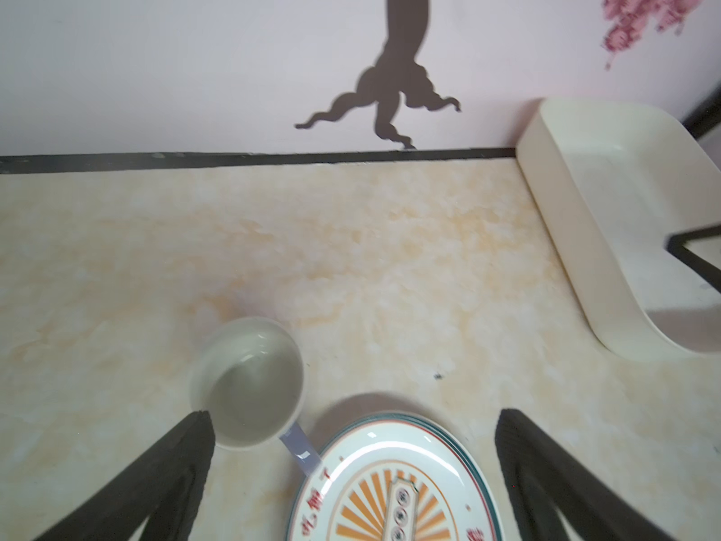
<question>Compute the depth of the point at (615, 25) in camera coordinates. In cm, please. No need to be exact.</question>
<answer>Around 42 centimeters.</answer>
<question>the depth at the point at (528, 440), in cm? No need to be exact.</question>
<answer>Around 8 centimeters.</answer>
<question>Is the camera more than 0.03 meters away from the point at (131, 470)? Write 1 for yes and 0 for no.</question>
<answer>1</answer>
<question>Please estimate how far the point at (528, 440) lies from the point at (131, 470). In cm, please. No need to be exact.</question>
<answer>Around 10 centimeters.</answer>
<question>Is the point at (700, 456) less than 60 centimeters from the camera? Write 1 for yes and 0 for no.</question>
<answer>1</answer>
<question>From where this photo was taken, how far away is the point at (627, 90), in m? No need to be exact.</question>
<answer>Around 0.52 meters.</answer>
